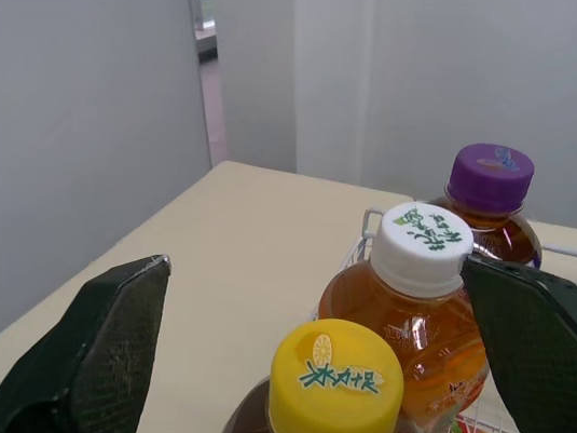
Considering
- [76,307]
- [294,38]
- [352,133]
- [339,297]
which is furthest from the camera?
[352,133]

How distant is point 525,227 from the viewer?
18.3 cm

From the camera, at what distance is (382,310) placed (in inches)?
5.60

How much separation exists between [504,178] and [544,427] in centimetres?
11.3

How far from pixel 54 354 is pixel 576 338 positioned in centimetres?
7.8

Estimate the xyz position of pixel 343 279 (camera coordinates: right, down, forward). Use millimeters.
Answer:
(21, 24, 160)

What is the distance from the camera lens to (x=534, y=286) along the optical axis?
0.245 ft

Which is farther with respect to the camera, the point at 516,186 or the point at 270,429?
the point at 516,186

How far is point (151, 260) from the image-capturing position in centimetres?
9.1

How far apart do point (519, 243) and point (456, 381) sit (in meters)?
0.068

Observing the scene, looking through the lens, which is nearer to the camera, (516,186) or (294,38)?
(516,186)

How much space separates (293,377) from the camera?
0.089 meters

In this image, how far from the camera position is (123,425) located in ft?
0.230

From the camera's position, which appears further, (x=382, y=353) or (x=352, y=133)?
(x=352, y=133)

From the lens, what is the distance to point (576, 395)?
64 millimetres

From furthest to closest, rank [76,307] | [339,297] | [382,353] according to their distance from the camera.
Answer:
[339,297] > [382,353] > [76,307]

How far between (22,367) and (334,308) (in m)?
0.110

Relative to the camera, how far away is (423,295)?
5.02 inches

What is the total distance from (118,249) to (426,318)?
53.7 cm

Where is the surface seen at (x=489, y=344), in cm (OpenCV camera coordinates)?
(4.3, 2.7, 9.0)

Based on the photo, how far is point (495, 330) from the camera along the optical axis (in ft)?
0.287

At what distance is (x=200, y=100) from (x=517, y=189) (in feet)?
2.939

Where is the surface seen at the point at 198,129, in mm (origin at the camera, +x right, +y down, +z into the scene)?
(-209, -203, 991)
